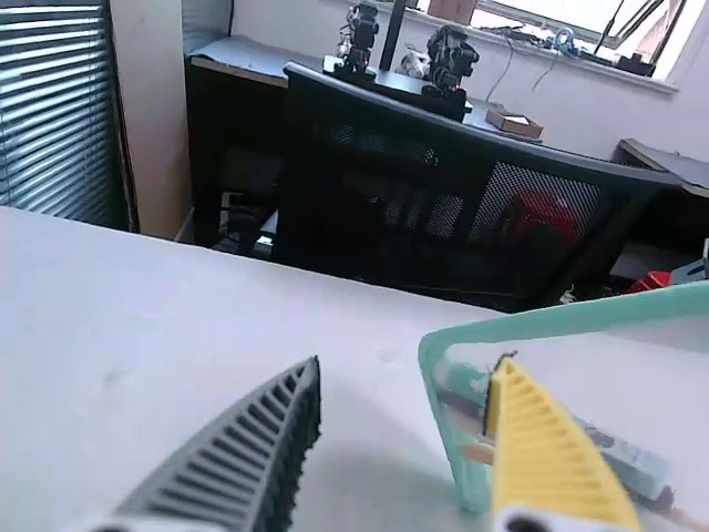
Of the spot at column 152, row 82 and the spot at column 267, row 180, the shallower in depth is the spot at column 152, row 82.
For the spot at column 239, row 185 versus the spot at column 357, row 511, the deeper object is the spot at column 239, row 185.
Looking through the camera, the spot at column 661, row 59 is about 1977 millimeters away.
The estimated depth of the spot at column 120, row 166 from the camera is 1012 millimeters.
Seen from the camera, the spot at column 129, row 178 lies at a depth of 1006 millimeters.
